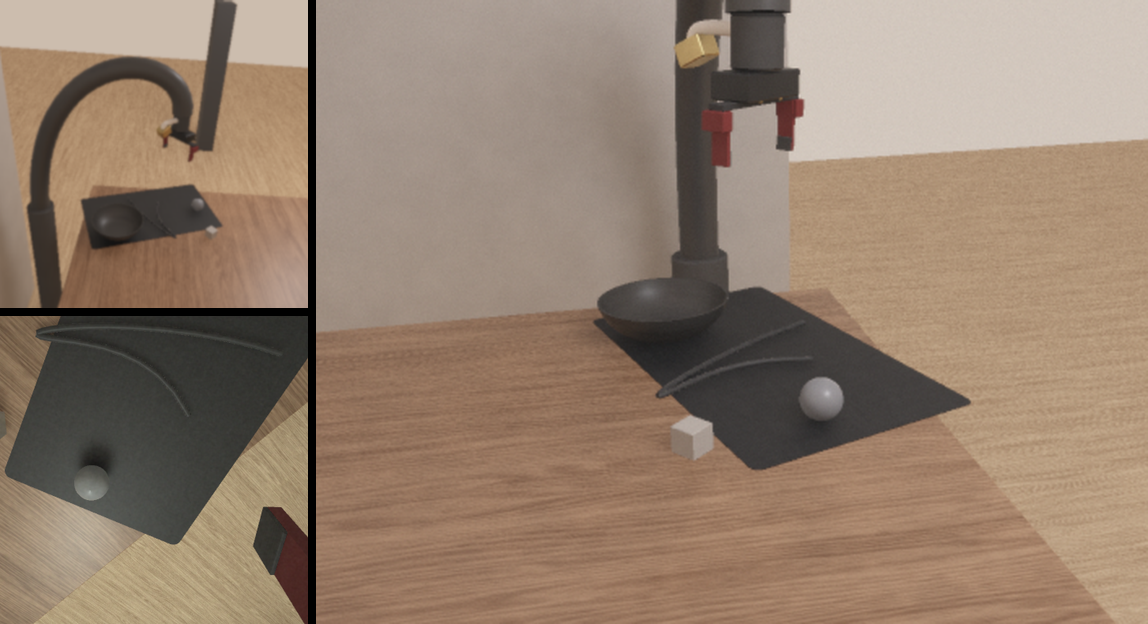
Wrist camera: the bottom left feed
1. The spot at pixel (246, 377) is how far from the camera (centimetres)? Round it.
33 cm.
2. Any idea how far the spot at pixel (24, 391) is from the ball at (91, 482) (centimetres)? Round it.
13 cm.
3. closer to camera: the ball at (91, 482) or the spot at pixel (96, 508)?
The ball at (91, 482).
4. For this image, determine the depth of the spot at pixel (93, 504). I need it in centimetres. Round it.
38 cm.
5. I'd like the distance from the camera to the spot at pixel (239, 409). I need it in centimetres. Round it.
35 cm.
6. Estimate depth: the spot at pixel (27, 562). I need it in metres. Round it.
0.42 m.
